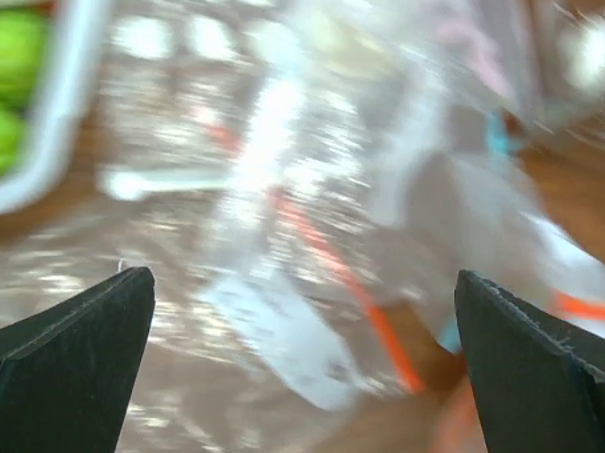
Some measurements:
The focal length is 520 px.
Question: I want to know how far the white tray at (71,99) is from the camera.
Answer: about 11.2 in

Question: Find how much deeper pixel (261,267) is than pixel (487,309) in this image.
Answer: about 10.4 in

Question: Which of the two, pixel (239,7) or pixel (435,439), is further from the camera?
Answer: pixel (435,439)

Question: Quick one: depth of pixel (77,201)?
Answer: about 14.6 in

Question: distance camera pixel (163,52)
Answer: about 12.9 in

Question: Measure how far the white tray at (71,99) and pixel (239,7) are from each other.
Answer: about 5.2 in

Question: Depth to pixel (260,100), please.
Answer: about 13.4 in

Question: how far is pixel (487,309) from pixel (261,267) in real life
Answer: about 10.8 in

